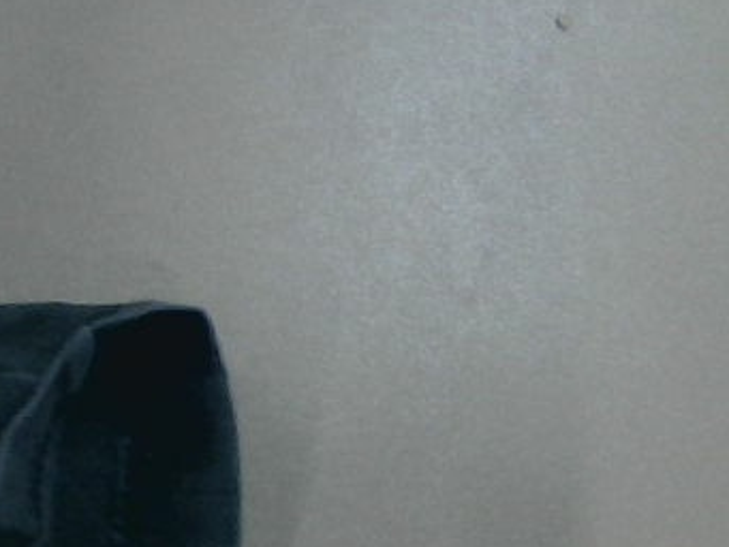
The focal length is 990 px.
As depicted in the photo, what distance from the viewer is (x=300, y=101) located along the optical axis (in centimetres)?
19.8

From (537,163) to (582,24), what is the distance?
0.036 metres

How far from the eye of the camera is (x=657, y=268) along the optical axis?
20.8 centimetres

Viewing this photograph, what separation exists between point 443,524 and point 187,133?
3.48 inches

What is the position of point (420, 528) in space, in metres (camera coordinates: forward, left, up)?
(0.180, -0.010, -0.047)

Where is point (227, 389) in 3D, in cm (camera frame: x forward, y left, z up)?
(17.2, 2.4, -2.1)

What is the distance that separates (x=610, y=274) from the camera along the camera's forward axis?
205 millimetres

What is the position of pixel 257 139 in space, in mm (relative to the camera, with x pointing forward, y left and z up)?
(194, 21, 26)

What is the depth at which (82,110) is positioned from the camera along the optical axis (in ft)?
0.610

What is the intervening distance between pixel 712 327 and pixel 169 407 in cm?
11.2

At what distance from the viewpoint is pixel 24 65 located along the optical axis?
0.186m

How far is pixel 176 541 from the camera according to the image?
6.41 inches

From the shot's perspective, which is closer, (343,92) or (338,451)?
(338,451)

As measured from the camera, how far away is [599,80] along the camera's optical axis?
0.713ft

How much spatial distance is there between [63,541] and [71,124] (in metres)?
0.077

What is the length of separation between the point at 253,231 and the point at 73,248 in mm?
34

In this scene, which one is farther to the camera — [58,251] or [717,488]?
[717,488]

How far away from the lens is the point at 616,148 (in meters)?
0.214

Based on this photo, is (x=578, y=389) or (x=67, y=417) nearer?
(x=67, y=417)

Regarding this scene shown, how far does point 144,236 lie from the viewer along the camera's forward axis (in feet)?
0.598

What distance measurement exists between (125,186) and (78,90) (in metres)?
0.021
